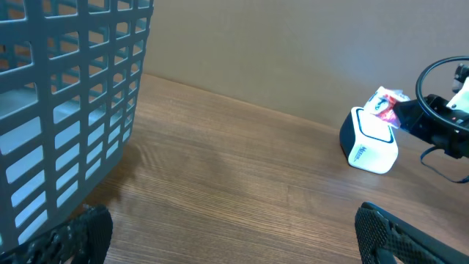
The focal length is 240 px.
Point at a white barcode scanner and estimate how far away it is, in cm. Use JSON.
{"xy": [368, 144], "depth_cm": 45.5}
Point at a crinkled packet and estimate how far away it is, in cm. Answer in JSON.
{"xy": [391, 98], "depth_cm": 42.8}
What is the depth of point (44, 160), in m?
0.16
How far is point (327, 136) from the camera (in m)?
0.57
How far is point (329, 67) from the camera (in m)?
0.56
